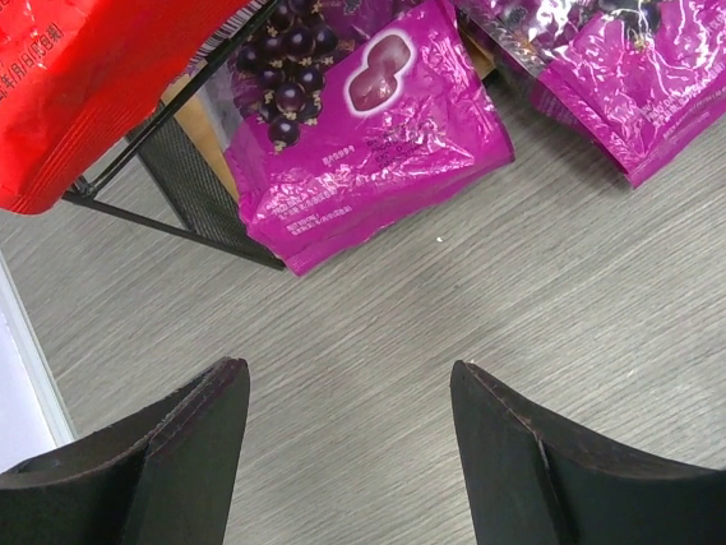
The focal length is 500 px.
[INFO] the red bag at pixel x=54, y=77 left or right of hand: left
[INFO] lateral gap from the jaws to the purple bag at pixel x=356, y=146: right by 0.3cm
[INFO] remaining fingertip advance to the purple bag at pixel x=356, y=146: 12.4cm
[INFO] fingertips to the red bag at pixel x=54, y=77 along approach axis: 3.1cm
